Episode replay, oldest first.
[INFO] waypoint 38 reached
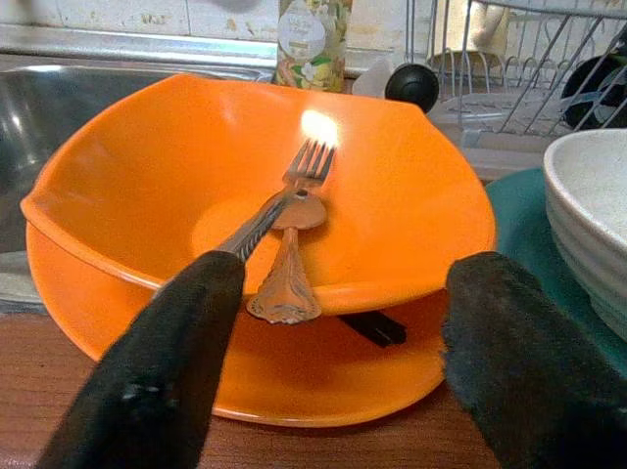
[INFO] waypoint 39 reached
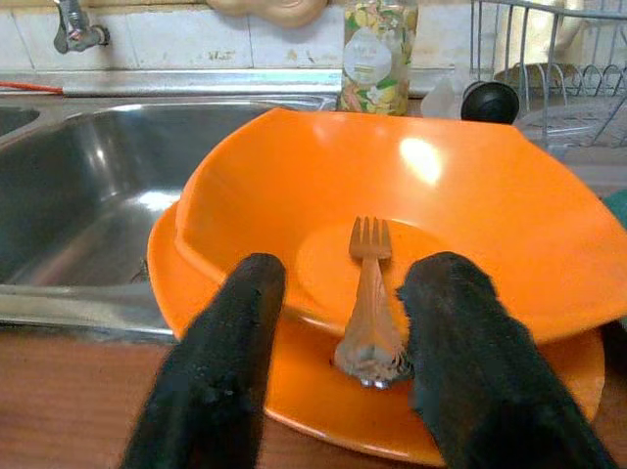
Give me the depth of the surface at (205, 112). approximately 21.1 inches
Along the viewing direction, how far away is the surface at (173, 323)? approximately 6.8 inches
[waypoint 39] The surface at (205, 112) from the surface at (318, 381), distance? approximately 18.4 inches
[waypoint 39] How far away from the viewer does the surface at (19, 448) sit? approximately 6.1 inches
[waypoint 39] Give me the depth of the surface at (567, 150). approximately 13.1 inches
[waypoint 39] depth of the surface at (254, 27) approximately 22.2 inches
